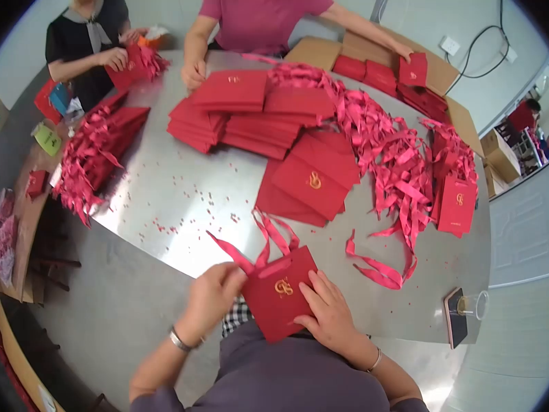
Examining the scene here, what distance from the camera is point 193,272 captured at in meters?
0.36

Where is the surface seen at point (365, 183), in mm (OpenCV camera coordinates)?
(209, -53, 452)

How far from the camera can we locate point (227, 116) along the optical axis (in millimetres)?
402

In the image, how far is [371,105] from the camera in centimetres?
50.3

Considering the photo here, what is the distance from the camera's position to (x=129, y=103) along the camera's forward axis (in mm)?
552

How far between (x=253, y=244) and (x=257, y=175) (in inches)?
5.61

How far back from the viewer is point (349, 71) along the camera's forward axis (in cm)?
72.8

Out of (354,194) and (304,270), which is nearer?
(304,270)

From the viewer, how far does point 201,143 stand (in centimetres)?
42.5

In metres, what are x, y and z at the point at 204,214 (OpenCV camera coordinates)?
(-0.138, 0.017, 0.400)

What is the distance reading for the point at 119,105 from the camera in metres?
0.49

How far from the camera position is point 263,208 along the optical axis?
403 mm

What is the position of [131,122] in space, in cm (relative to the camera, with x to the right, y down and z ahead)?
(-38.9, -23.4, 44.5)

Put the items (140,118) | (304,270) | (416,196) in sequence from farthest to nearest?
(140,118) > (416,196) > (304,270)

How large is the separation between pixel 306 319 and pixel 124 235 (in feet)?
1.37

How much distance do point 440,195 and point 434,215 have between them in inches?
2.17

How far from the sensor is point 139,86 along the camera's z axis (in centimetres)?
54.8

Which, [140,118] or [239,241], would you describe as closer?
[239,241]

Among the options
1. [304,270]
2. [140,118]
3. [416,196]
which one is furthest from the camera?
[140,118]

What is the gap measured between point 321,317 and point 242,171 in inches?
12.56

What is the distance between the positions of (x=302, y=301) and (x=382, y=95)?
2.604 feet

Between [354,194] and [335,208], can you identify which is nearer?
[335,208]

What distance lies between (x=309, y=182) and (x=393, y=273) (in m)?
0.26
